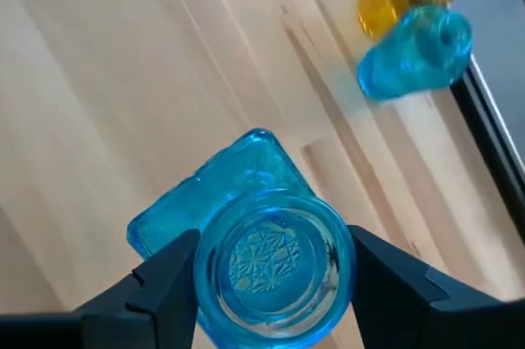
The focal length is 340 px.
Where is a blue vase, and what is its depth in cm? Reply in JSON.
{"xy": [417, 60], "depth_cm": 27.3}
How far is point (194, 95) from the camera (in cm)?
27.9
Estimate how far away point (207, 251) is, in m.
0.092
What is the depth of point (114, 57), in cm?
26.8
